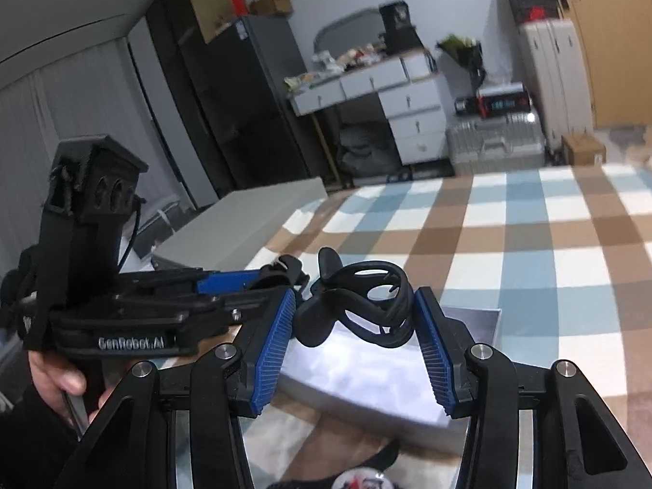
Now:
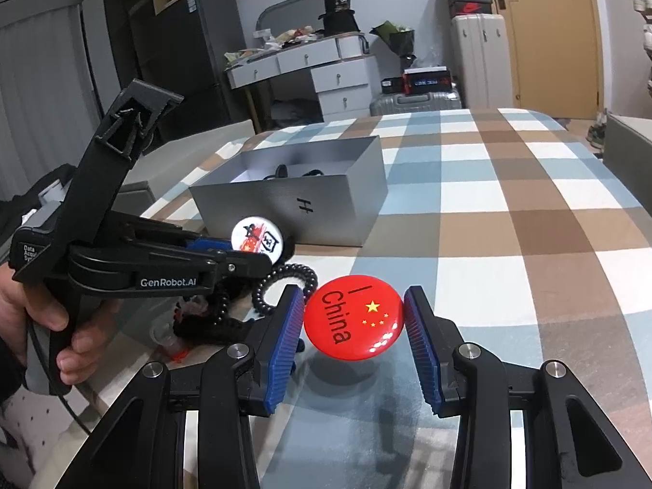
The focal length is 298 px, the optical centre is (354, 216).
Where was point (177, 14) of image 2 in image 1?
[228, 42]
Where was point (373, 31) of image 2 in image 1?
[437, 46]
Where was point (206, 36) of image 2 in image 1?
[263, 63]
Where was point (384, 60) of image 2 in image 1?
[453, 76]
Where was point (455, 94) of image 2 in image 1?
[533, 113]
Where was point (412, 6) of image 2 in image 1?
[474, 14]
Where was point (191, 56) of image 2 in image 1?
[249, 84]
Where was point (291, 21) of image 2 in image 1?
[350, 38]
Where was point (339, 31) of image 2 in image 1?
[403, 49]
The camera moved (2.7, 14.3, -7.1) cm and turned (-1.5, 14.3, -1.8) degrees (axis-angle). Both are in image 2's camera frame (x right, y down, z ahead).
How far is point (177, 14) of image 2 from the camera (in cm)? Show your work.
Match in image 1: (228, 42)
Lens distortion: too large to triangulate
Depth: about 151.7 cm
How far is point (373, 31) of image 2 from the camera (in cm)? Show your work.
Match in image 1: (437, 46)
Lens distortion: too large to triangulate
Depth: about 168.1 cm
